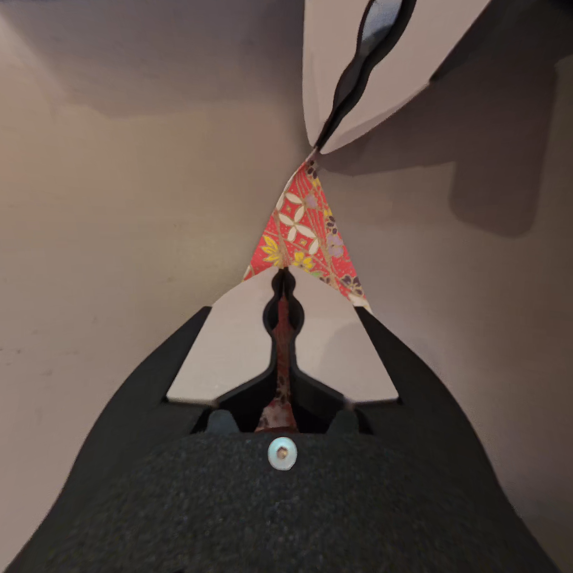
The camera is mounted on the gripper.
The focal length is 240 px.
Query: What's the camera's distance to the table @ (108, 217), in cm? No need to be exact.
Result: 15
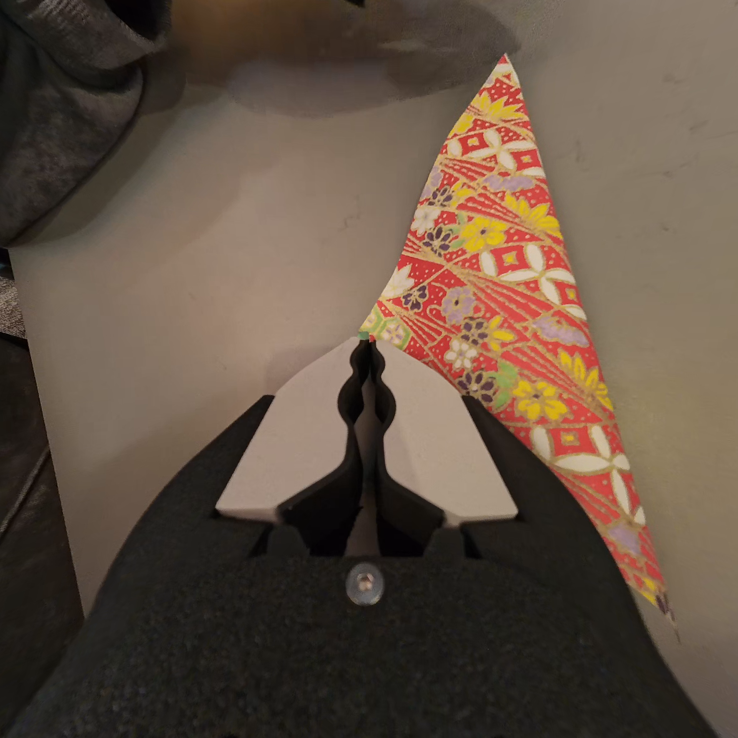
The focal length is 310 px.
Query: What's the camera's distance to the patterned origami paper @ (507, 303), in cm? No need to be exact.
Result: 11
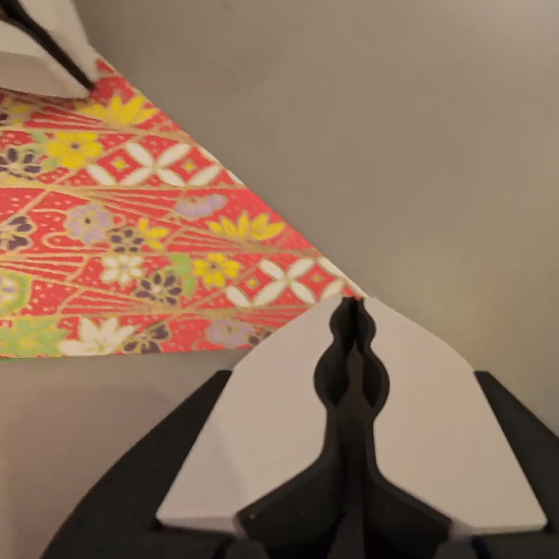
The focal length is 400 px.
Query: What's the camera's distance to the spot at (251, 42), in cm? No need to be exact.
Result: 17
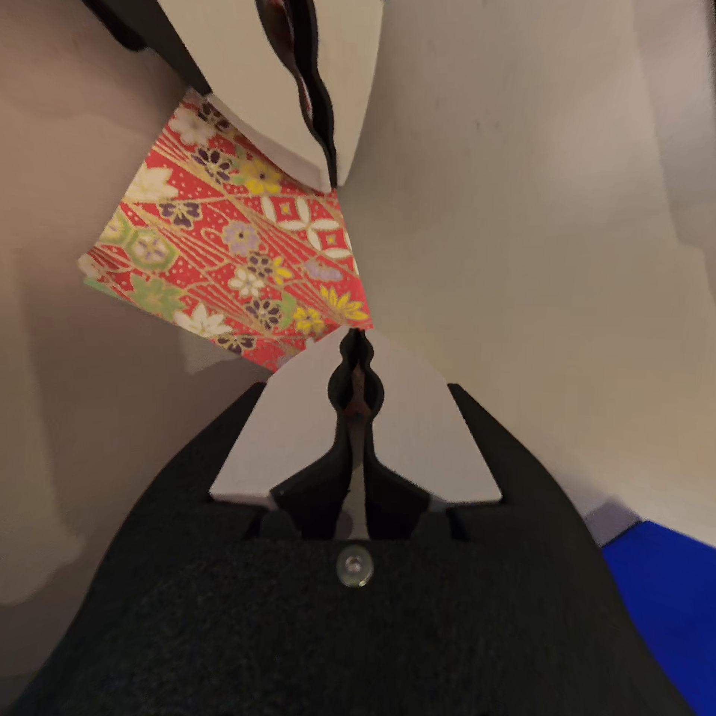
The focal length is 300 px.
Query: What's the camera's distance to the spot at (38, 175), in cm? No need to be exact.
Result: 11
